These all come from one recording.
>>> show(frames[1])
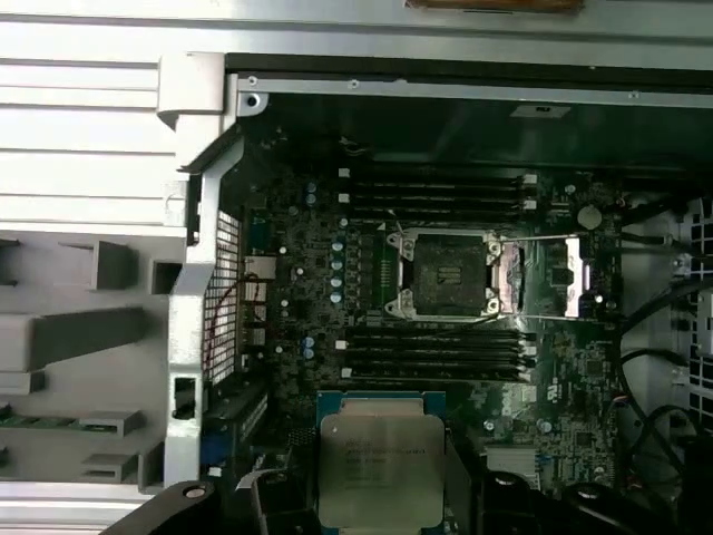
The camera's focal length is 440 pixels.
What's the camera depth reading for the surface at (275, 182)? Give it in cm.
36.3 cm

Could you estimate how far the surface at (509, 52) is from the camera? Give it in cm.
39.1 cm

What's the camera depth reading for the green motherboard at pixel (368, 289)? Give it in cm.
35.7 cm

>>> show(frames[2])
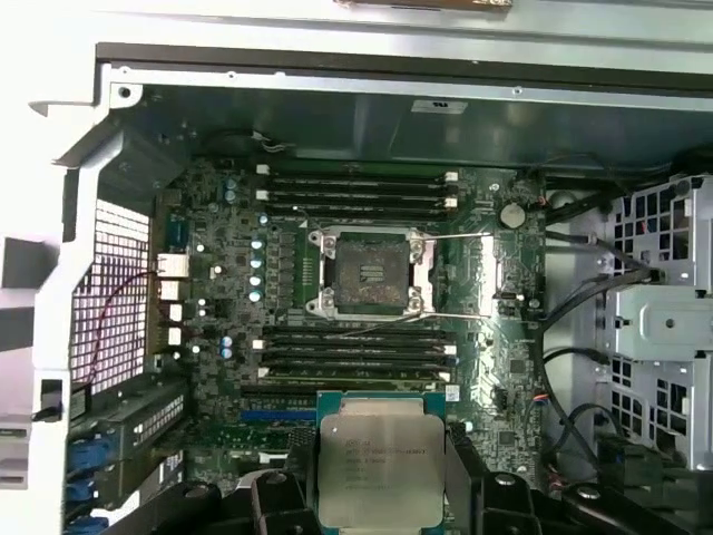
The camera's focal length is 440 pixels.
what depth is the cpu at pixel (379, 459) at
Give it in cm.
14.9 cm

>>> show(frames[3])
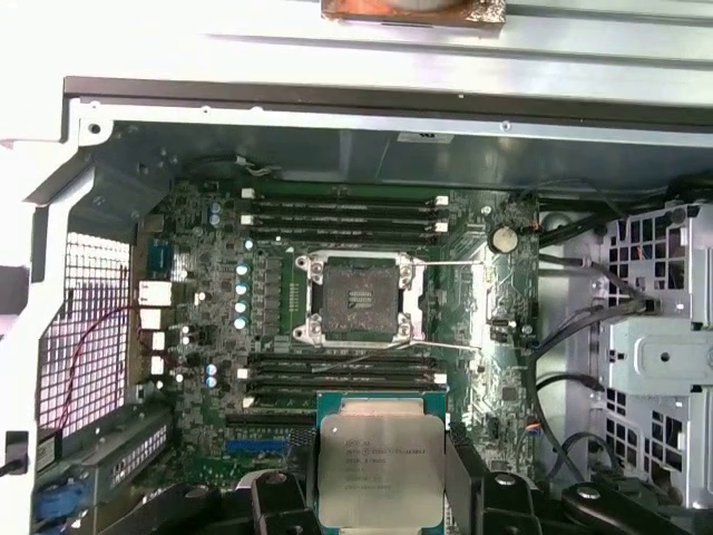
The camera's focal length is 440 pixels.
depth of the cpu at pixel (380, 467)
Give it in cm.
14.9 cm

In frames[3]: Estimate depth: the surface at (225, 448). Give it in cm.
33.4 cm

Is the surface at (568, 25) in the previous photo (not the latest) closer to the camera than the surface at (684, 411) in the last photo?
Nope

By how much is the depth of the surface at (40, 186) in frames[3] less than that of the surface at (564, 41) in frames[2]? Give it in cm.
19.5 cm

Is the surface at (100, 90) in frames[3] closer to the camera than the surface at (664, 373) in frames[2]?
Yep

